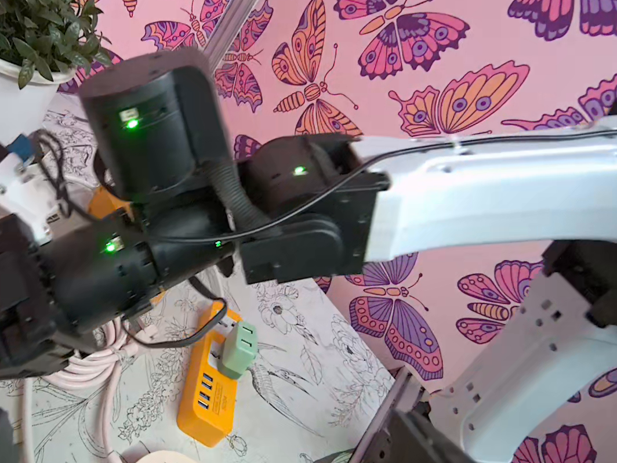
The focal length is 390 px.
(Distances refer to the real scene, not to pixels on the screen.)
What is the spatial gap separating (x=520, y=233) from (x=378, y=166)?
3.40 inches

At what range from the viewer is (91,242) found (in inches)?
7.22

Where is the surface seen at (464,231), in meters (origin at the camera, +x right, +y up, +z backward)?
(0.081, 0.001, -0.245)

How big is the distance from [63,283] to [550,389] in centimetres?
37.8

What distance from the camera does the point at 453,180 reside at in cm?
22.9

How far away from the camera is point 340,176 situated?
225 millimetres

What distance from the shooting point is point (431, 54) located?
0.726m

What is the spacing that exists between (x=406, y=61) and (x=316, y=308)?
437mm

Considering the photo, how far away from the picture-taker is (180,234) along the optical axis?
0.635 feet

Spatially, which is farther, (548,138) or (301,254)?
(548,138)

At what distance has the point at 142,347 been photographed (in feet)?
1.342

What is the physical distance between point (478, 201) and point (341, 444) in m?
0.416

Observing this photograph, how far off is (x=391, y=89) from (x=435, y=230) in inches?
22.64

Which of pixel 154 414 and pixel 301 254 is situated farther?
pixel 154 414

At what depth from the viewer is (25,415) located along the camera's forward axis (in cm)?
27.7

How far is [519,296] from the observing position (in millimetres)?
724

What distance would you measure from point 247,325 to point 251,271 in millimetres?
275

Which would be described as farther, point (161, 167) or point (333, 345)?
point (333, 345)

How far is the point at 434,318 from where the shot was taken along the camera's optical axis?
0.781m

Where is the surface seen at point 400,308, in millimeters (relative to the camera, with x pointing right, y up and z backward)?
(157, -134, -805)

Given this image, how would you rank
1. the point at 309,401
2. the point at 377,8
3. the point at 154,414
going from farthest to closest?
1. the point at 377,8
2. the point at 309,401
3. the point at 154,414

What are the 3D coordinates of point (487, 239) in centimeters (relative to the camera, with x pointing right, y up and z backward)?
(9.6, -0.3, -25.5)

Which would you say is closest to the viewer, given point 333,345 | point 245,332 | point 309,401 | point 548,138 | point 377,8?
point 548,138
